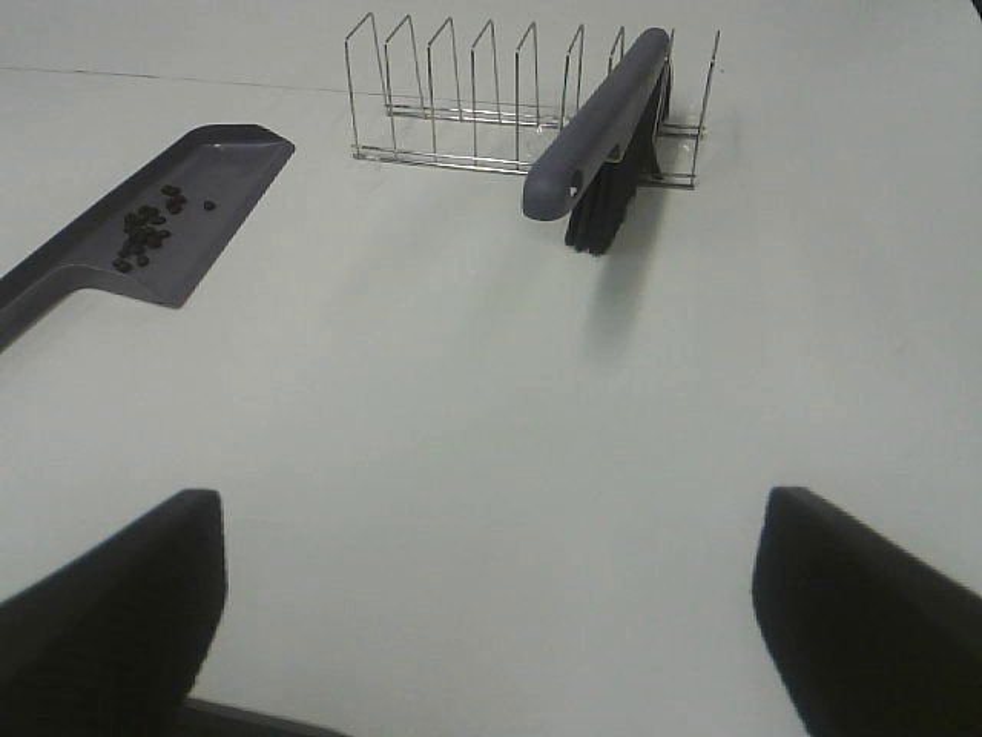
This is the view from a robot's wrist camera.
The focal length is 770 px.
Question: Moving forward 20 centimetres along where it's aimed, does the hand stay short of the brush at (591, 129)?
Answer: Yes

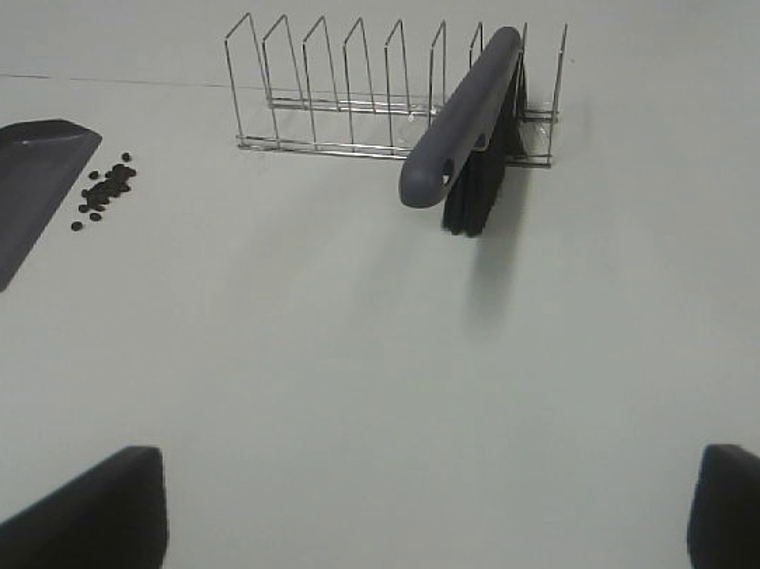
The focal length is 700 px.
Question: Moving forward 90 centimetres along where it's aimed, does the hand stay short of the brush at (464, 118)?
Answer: No

